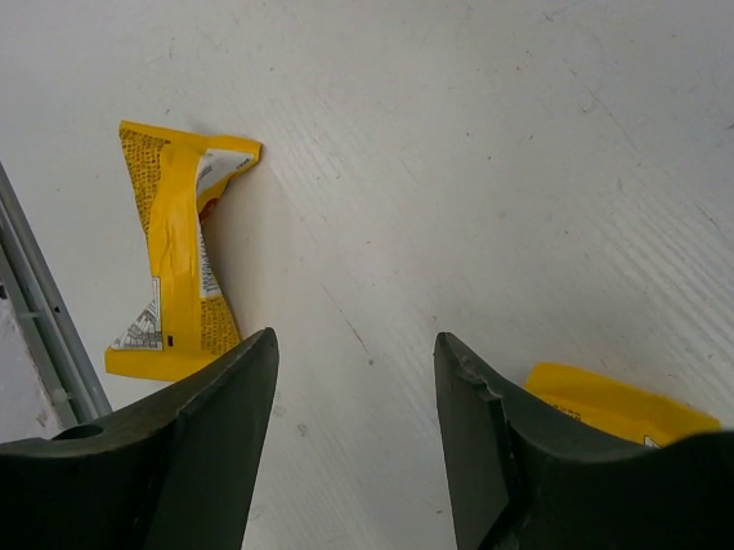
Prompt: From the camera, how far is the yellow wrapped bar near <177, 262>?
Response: about 21.9 centimetres

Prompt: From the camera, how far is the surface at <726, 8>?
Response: about 16.8 centimetres

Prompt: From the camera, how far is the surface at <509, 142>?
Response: about 19.8 centimetres

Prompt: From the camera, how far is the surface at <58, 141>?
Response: about 32.9 centimetres

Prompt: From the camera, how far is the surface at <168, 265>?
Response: about 21.9 centimetres

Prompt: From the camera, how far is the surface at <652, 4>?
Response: about 17.9 centimetres

